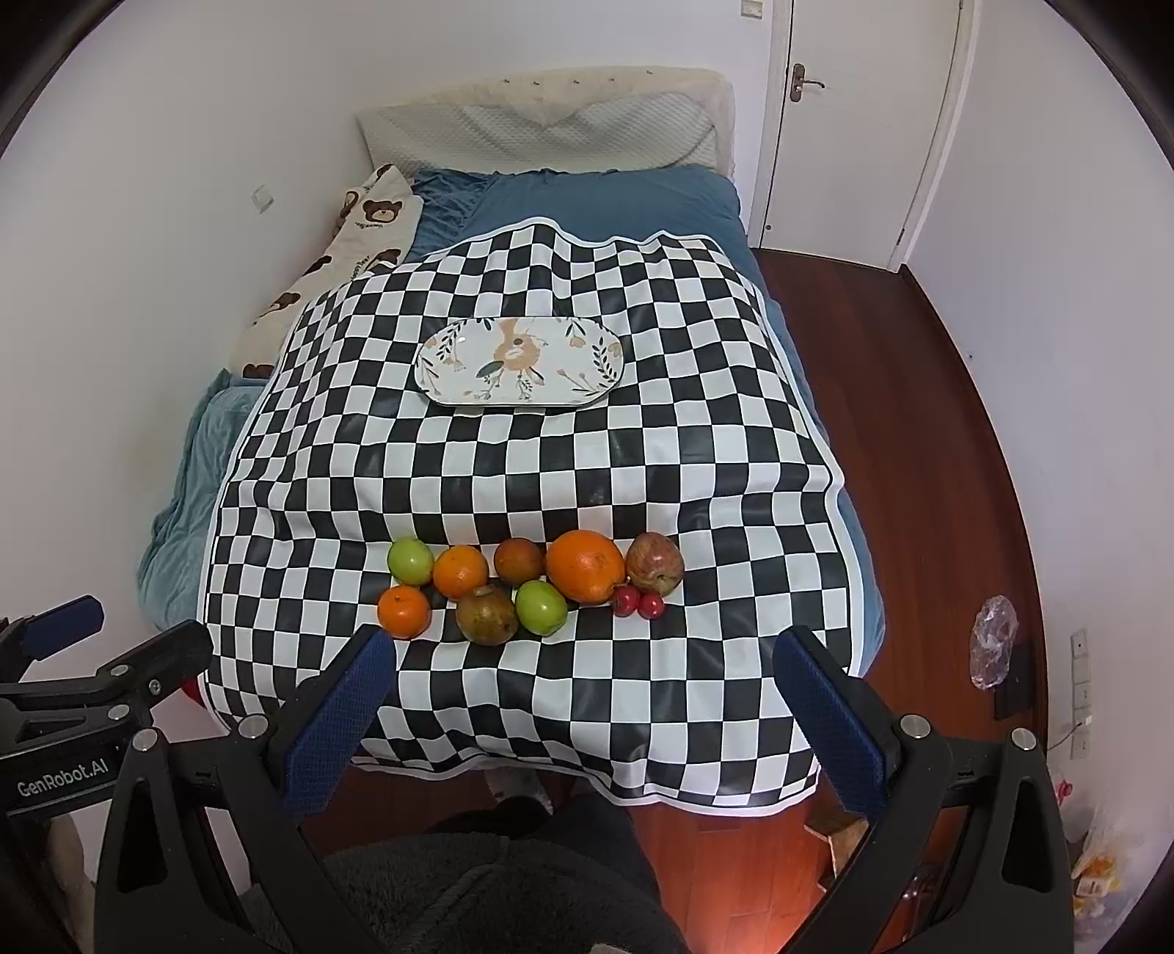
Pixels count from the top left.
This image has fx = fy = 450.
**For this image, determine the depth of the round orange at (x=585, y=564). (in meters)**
~0.391 m

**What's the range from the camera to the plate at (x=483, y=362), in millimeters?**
~522 mm

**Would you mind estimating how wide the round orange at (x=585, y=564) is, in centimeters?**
~6.8 cm

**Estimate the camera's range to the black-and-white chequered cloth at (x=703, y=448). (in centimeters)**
~43.1 cm

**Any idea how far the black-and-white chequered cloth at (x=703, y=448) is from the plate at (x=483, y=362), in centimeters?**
~28.1 cm

